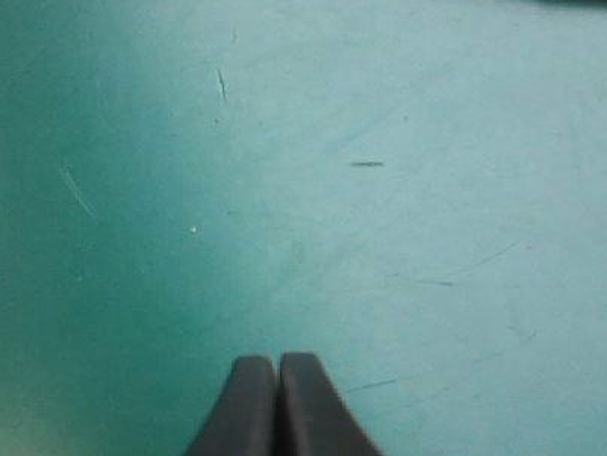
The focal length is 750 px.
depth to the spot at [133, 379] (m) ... 0.181
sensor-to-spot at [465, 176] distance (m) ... 0.197
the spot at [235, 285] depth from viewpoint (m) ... 0.187
